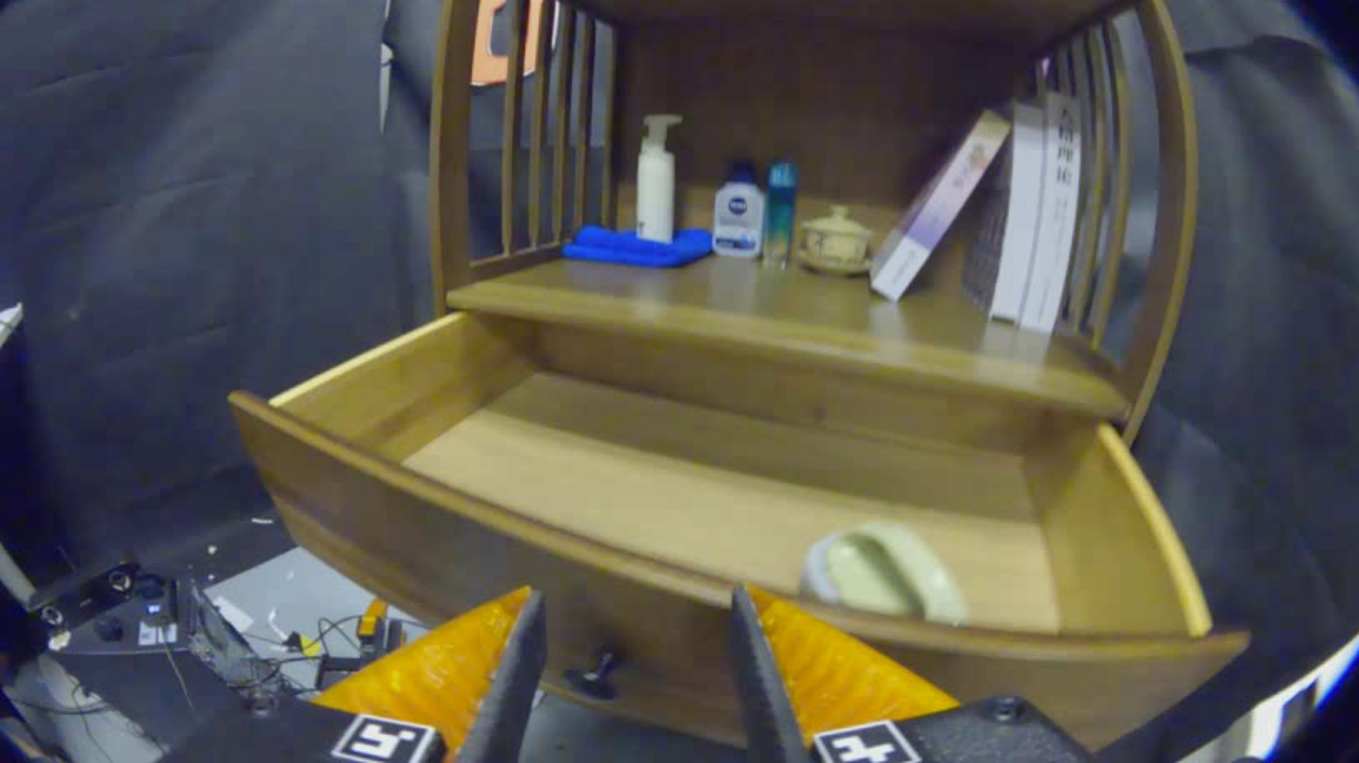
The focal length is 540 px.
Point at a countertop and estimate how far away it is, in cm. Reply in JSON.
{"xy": [807, 319], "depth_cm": 40.4}
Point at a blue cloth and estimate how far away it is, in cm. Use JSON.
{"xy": [636, 249], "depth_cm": 57.0}
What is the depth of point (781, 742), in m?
0.069
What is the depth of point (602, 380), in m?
0.525
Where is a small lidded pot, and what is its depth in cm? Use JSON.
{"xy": [836, 240], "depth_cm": 54.3}
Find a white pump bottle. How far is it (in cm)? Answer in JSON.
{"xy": [657, 179], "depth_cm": 58.3}
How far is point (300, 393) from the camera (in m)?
0.290
